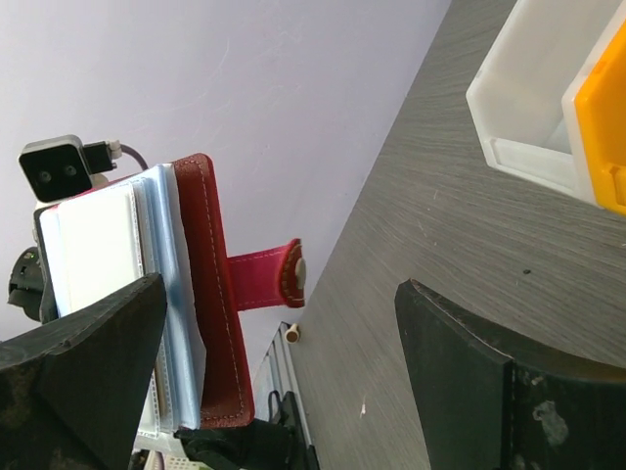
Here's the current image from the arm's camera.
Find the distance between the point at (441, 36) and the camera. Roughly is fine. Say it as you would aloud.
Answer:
Sixty-five centimetres.
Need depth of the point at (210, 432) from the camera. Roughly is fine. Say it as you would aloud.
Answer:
Forty-eight centimetres.
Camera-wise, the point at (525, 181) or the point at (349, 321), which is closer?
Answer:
The point at (525, 181).
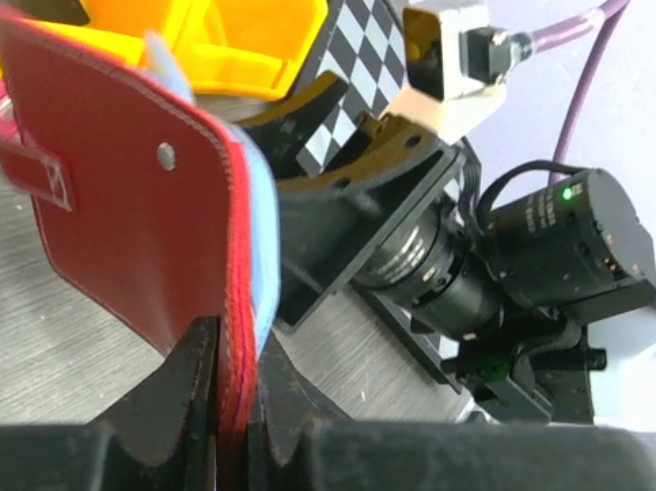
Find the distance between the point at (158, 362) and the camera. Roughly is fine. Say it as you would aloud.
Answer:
Thirty-one centimetres.
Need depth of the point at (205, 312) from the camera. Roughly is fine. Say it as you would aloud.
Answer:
Fifteen centimetres.
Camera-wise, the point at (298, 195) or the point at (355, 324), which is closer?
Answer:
The point at (298, 195).
